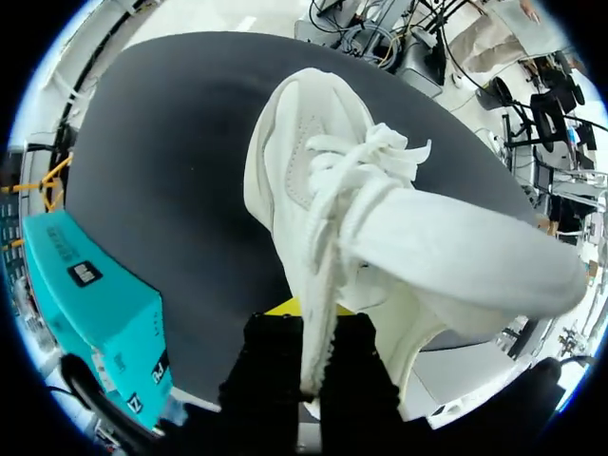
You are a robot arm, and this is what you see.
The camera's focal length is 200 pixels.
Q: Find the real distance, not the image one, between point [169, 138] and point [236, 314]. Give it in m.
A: 0.255m
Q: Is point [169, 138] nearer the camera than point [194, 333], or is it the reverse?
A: Point [169, 138]
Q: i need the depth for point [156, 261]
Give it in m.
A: 0.222m
